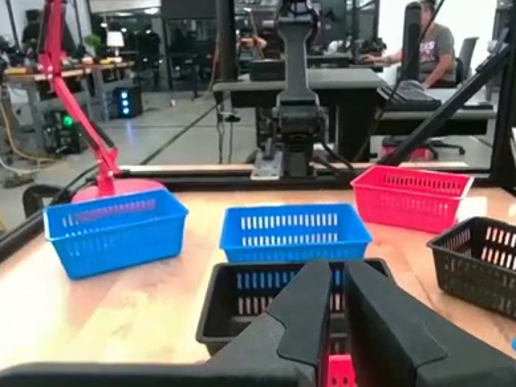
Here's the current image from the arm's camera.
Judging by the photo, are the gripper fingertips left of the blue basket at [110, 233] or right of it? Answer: right
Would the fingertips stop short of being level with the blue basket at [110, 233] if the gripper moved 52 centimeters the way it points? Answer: nope
